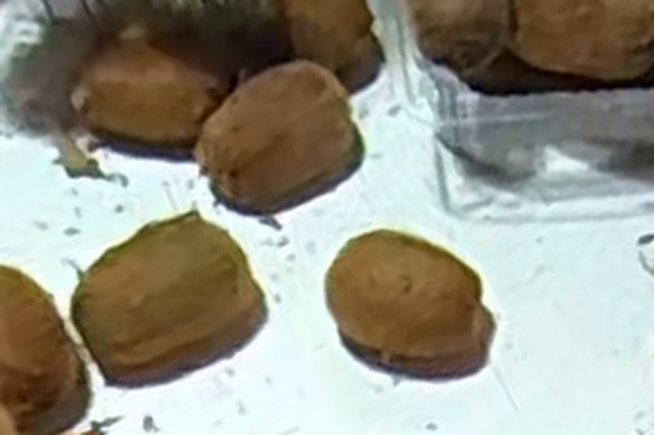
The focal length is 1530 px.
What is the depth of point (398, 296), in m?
0.458
